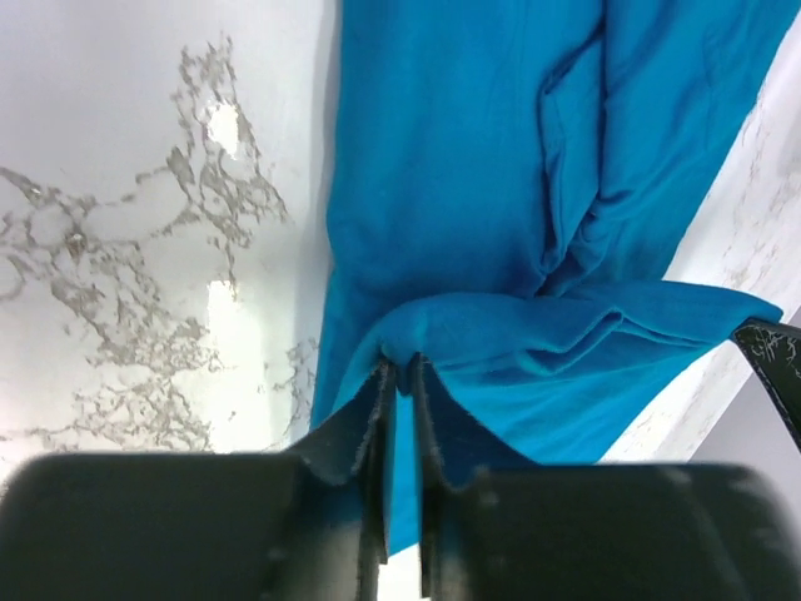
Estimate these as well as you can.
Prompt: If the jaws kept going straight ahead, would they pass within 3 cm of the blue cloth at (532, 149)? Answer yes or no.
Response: no

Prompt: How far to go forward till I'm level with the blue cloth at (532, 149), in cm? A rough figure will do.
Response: 8 cm

